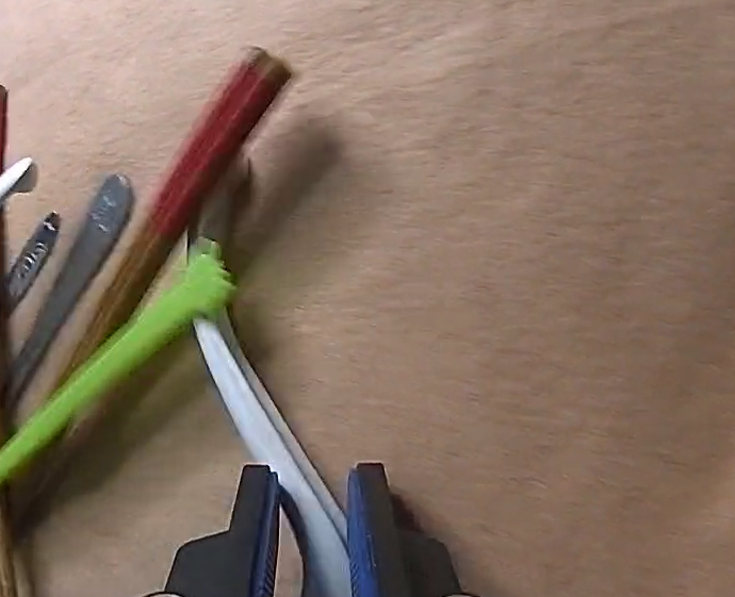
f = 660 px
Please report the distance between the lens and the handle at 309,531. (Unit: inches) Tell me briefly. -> Approximately 4.7 in.
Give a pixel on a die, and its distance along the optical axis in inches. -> The camera can't see the die from here.
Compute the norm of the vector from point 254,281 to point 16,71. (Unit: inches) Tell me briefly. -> They're about 6.1 in apart.
